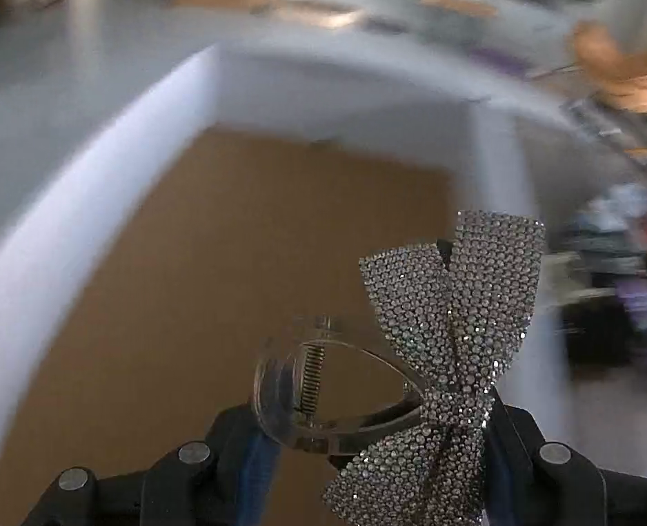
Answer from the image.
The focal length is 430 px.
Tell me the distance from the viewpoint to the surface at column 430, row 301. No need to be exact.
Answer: 10 centimetres
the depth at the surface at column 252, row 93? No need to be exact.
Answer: 43 centimetres
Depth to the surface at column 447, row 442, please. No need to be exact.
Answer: 8 centimetres
